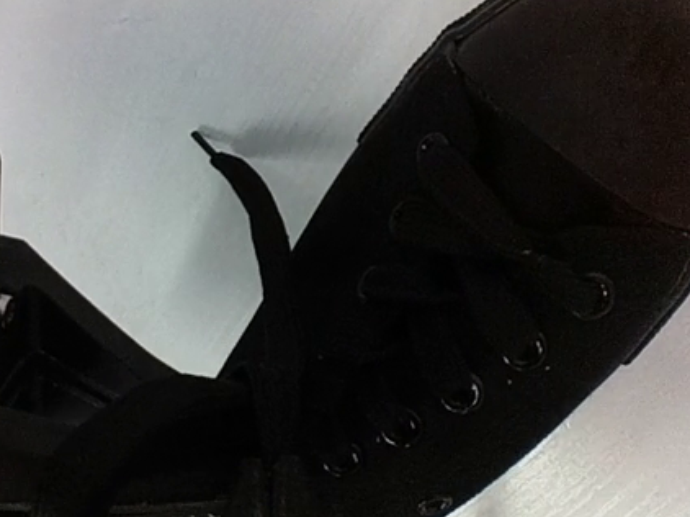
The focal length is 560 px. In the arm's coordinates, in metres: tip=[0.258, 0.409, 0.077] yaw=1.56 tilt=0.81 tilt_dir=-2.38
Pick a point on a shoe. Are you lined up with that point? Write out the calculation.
Shoe: pixel (524, 215)
Going straight down, the gripper lands at: (355, 434)
Gap right in the picture ≈ 0.034 m
Gap up in the picture ≈ 0.047 m
Picture right, in the arm's axes = (cos(yaw), sin(yaw)) = (cos(1.56), sin(1.56)) = (0.011, 1.000)
Picture up, in the arm's axes = (-sin(yaw), cos(yaw)) = (-1.000, 0.011)
Move = gap right × picture right + gap up × picture up = 0.034 × (0.011, 1.000) + 0.047 × (-1.000, 0.011) = (-0.047, 0.035) m
Goal = tip + move = (0.258, 0.409) + (-0.047, 0.035) = (0.211, 0.444) m
Length of the move = √((-0.047)² + 0.035²) = 0.059 m
Lined up (within 0.02 m)? 0.059 ≥ 0.02, so no
